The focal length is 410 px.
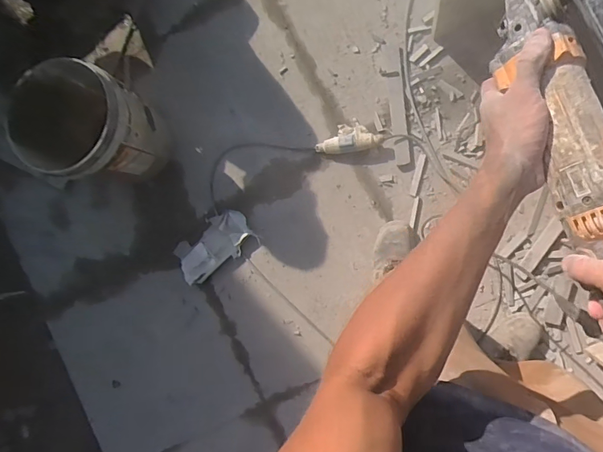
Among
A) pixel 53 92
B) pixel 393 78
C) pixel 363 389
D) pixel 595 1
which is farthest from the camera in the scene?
pixel 393 78

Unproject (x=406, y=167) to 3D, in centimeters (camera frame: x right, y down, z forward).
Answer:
(29.5, -16.5, 113.0)

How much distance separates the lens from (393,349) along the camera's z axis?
310mm

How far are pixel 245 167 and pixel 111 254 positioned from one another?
45.9cm

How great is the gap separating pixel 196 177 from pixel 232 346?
50.9 cm

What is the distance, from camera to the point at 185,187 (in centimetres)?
121.2

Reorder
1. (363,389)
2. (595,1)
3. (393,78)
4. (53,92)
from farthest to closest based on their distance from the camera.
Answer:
(393,78), (53,92), (595,1), (363,389)

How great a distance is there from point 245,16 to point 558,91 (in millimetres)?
1033

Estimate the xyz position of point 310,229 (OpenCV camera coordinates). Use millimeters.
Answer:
(28, 10, 1191)

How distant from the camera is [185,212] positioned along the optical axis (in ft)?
4.001

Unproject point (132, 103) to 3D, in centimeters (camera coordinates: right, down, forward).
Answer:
(-42.1, -30.8, 106.3)

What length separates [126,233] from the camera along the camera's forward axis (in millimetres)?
1227

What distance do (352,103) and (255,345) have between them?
75.9cm

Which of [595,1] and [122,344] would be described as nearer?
[595,1]

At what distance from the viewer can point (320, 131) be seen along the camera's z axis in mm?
1167

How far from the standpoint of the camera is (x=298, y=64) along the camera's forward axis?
1.172 metres

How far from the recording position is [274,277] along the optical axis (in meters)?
1.200

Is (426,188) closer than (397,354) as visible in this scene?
No

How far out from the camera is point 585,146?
1.084ft

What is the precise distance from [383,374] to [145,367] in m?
1.139

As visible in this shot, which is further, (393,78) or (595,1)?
(393,78)

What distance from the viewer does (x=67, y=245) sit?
119.3cm

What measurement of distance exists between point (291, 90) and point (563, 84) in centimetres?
91.3
